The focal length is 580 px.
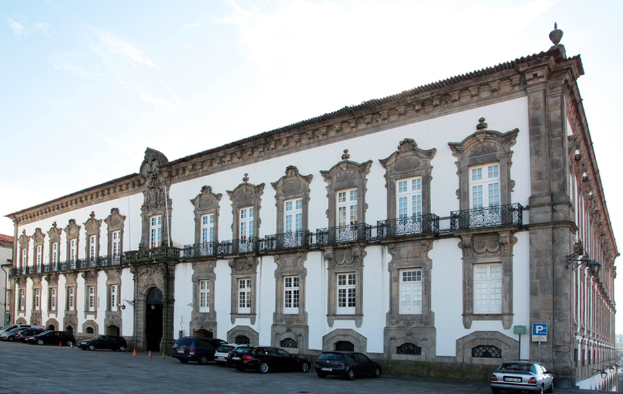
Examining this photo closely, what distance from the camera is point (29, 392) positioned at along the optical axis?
1471cm

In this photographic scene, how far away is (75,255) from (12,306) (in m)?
12.3

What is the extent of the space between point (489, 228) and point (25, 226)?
4533 cm

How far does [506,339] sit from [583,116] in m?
11.1

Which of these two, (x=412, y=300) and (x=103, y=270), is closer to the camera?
(x=412, y=300)

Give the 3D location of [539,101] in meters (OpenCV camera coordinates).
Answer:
(8.59, -3.59, 21.67)

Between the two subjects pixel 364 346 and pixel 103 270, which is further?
pixel 103 270

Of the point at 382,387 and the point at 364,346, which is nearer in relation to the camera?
the point at 382,387

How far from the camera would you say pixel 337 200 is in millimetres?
27547

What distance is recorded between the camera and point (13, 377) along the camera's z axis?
1802 centimetres

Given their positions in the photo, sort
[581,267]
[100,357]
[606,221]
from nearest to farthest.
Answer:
[581,267] → [100,357] → [606,221]

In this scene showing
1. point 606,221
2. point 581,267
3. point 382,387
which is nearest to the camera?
point 382,387

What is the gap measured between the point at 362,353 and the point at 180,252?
632 inches

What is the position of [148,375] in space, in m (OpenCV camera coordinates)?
(-5.99, 6.56, 21.19)

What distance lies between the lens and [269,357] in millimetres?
24031

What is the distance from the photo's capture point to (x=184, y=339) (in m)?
27.8

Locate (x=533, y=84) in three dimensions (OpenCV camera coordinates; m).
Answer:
(8.39, -4.25, 21.80)

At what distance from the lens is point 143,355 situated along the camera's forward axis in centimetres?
3328

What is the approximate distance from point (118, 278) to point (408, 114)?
2449 centimetres

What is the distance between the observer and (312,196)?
1121 inches

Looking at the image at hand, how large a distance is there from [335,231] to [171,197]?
13986 millimetres

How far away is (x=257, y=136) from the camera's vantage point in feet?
102

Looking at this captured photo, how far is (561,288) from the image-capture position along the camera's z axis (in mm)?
20297
